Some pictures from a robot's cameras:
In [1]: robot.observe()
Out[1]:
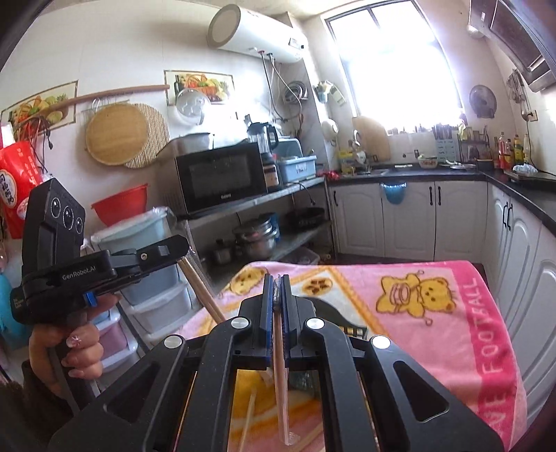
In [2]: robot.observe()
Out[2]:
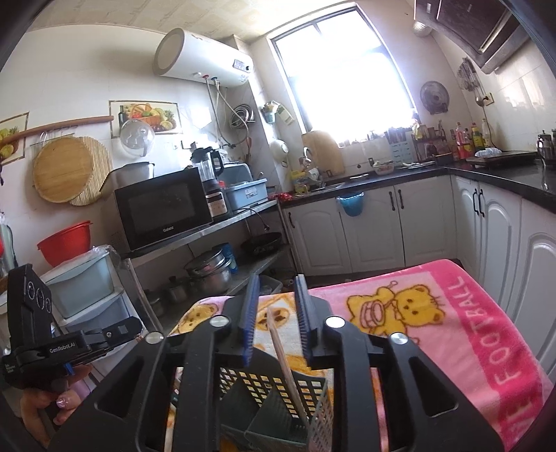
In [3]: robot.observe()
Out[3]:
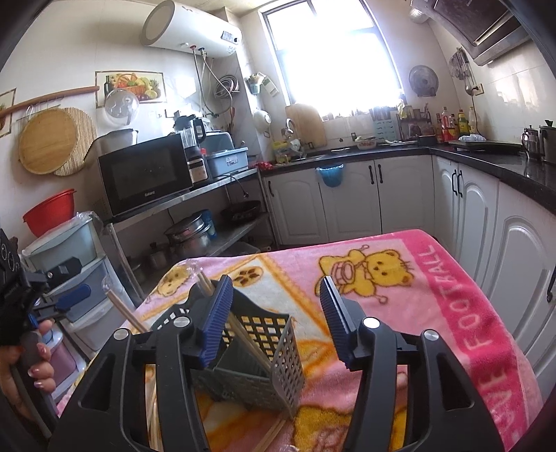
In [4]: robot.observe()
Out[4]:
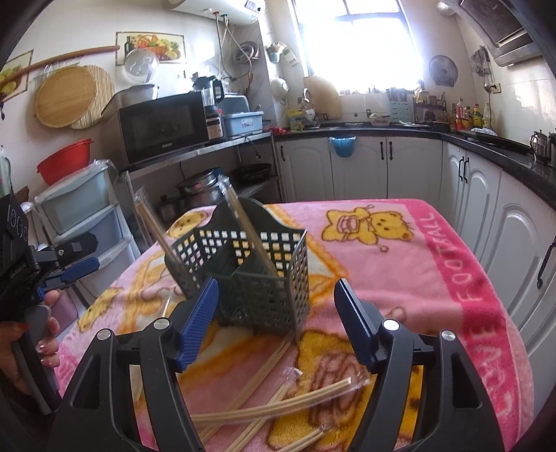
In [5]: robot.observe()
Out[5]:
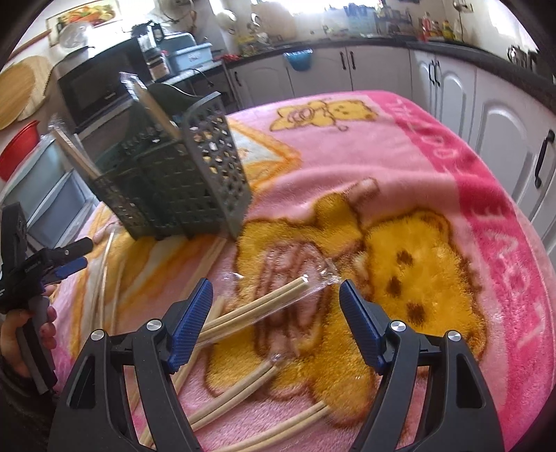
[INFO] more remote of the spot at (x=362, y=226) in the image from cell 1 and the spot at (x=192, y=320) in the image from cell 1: The spot at (x=362, y=226) in the image from cell 1
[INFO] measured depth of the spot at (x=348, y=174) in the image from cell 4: 5 ft
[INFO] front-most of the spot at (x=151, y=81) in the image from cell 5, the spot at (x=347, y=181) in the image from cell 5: The spot at (x=347, y=181) in the image from cell 5
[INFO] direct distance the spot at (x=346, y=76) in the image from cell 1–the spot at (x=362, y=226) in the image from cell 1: 5 ft
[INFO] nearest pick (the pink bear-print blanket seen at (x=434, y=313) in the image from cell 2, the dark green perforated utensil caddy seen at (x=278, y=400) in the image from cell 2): The dark green perforated utensil caddy
